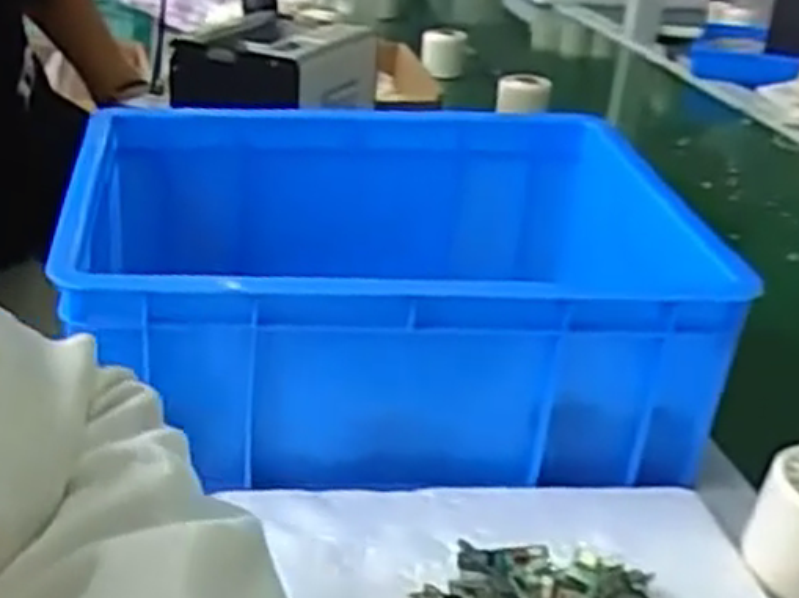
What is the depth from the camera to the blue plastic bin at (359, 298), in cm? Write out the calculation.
Edges: (54, 280), (759, 280)
Physical size parallel to the image plane ≈ 41.6 cm
Apparent size = 759 − 54 = 705 px
Focal length ≈ 1100 px
Distance = focal length × physical size / apparent size = 1100 × 41.6 / 705 = 64.9 cm
